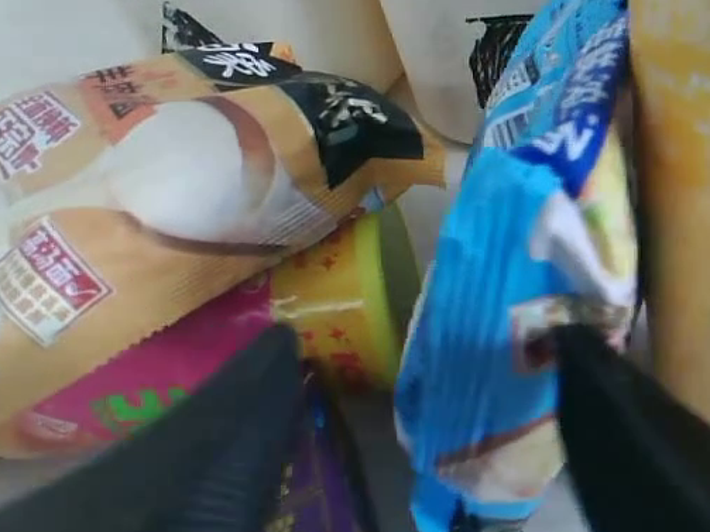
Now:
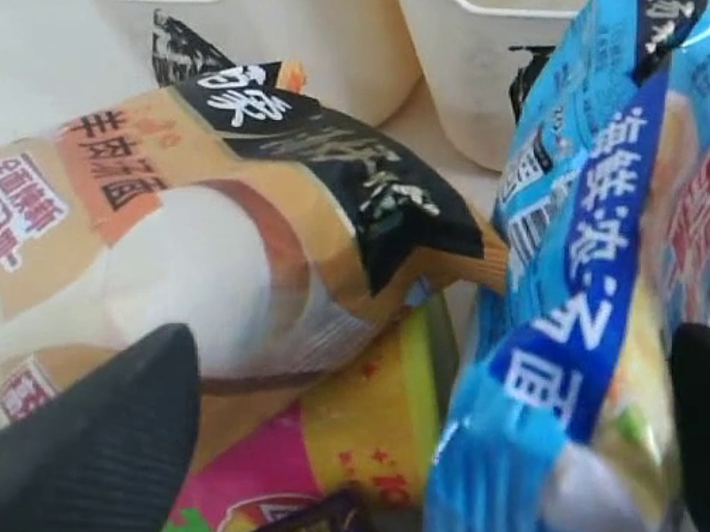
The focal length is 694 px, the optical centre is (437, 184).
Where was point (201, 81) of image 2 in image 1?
[199, 47]
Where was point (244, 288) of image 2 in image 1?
[221, 170]
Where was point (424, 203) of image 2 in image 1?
[373, 113]
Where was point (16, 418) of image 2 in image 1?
[31, 257]
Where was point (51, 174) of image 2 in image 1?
[68, 101]
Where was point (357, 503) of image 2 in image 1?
[317, 371]
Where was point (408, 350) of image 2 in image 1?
[362, 248]
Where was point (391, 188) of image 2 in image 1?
[347, 101]
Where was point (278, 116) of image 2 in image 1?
[264, 74]
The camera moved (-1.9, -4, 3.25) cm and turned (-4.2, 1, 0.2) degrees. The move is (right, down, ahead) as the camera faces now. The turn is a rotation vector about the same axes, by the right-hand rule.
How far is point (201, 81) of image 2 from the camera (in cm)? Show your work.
Match in image 1: (199, 47)
Lens distortion: small
Without the rotation = (199, 47) rotated by (4.2, -1, -0.2) degrees = (180, -7)
Parallax in y = -7 − 81 = -88 px
Pixels from centre = -7 − 184 = -191 px
Depth = (focal length × move down − pixels from centre × move ahead) / parallax = (694 × (-4) − (-191) × 3.25) / (-88) = (-2776 − (-620.75)) / (-88) = -2155.25 / (-88) = 24.5 cm
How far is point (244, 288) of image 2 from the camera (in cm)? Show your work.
Match in image 1: (221, 170)
Lens distortion: small
Without the rotation = (221, 170) rotated by (4.2, -1, -0.2) degrees = (207, 119)
Parallax in y = 119 − 288 = -169 px
Pixels from centre = 119 − 184 = -65 px
Depth = (focal length × move down − pixels from centre × move ahead) / parallax = (694 × (-4) − (-65) × 3.25) / (-169) = (-2776 − (-211.25)) / (-169) = -2564.75 / (-169) = 15.2 cm
